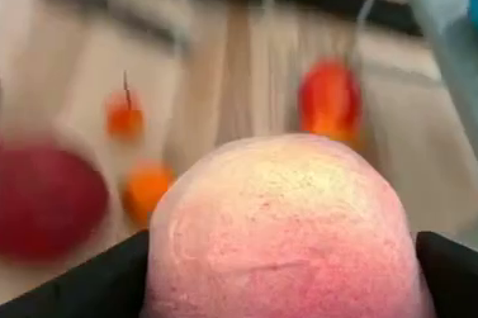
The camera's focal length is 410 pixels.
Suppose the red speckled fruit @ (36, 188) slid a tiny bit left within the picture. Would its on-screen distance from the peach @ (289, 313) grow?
Yes
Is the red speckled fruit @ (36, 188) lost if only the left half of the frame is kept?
No
